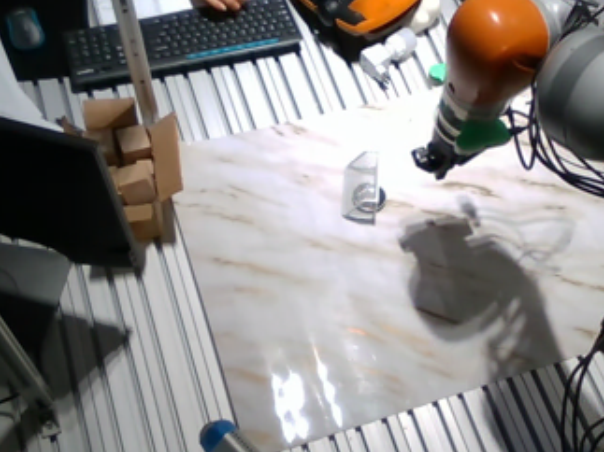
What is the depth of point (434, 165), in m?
1.38
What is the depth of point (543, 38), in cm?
104.7
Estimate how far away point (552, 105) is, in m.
0.93
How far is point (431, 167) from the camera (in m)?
1.37
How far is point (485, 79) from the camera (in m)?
1.06
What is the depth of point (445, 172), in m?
1.42
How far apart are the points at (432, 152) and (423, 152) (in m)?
0.02
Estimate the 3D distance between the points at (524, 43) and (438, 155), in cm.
33.9
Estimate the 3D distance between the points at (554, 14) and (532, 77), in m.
0.09
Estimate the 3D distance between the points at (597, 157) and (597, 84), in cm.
8.3
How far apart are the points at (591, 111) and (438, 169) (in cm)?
51.2
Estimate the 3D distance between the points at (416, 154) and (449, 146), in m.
0.07
